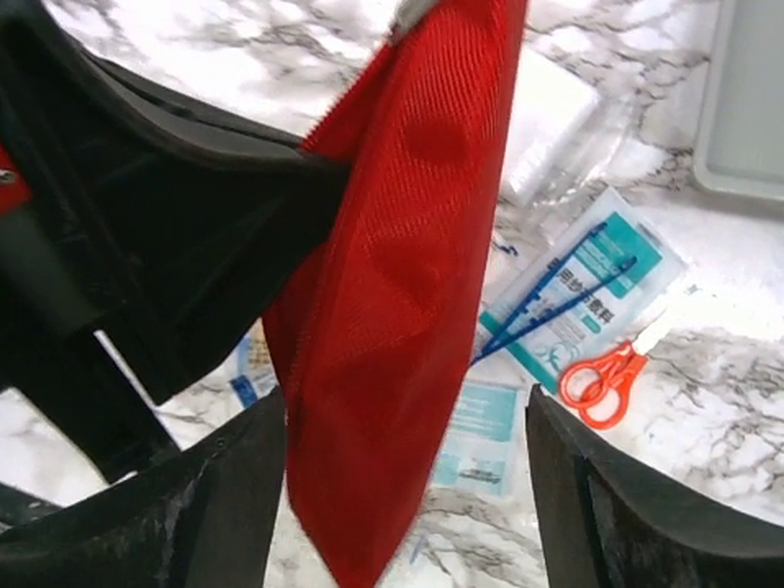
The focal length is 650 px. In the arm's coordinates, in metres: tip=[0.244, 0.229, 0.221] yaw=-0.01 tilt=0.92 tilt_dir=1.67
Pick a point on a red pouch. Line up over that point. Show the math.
Red pouch: at (370, 326)
Spot straight below the gripper: (410, 408)
Gap right in the image: about -0.008 m
Gap up in the image: about 0.020 m
Image right, in the arm's axes = (cos(yaw), sin(yaw)) = (cos(-0.01), sin(-0.01)) = (1.000, -0.010)
Image up, in the arm's axes = (-sin(yaw), cos(yaw)) = (0.010, 1.000)
Move = gap right * image right + gap up * image up = -0.008 * (1.000, -0.010) + 0.020 * (0.010, 1.000) = (-0.008, 0.020) m
Target = tip + move = (0.244, 0.229) + (-0.008, 0.020) = (0.236, 0.249) m
Length of the move = sqrt((-0.008)^2 + 0.020^2) = 0.022 m
Lined up before moving (within 0.02 m)? 0.022 >= 0.02, so no
